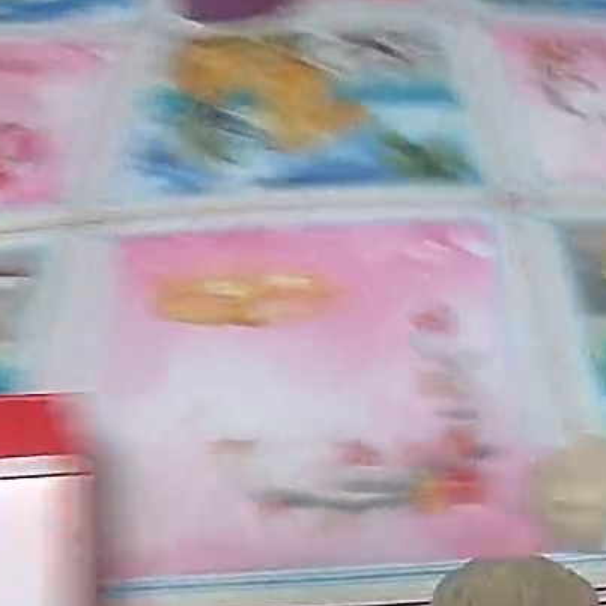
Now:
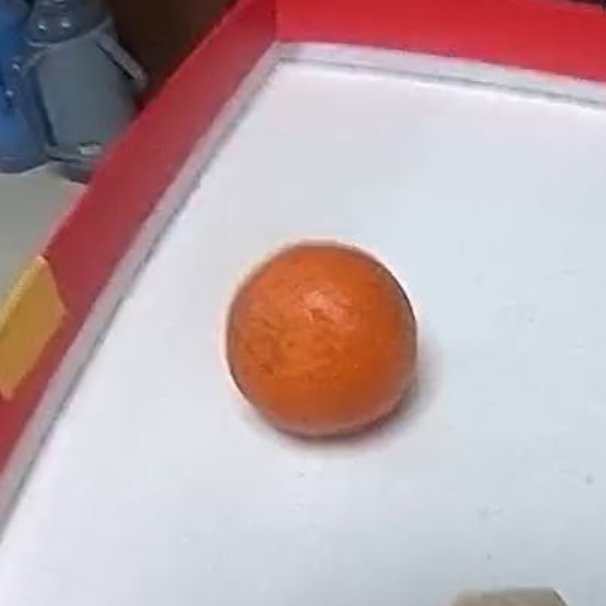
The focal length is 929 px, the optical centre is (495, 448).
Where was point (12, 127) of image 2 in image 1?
out of view
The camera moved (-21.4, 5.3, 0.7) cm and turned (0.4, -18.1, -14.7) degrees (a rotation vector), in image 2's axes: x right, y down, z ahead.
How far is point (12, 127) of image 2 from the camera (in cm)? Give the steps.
In image 1: out of view, so can't triangulate
Estimated depth: about 138.8 cm
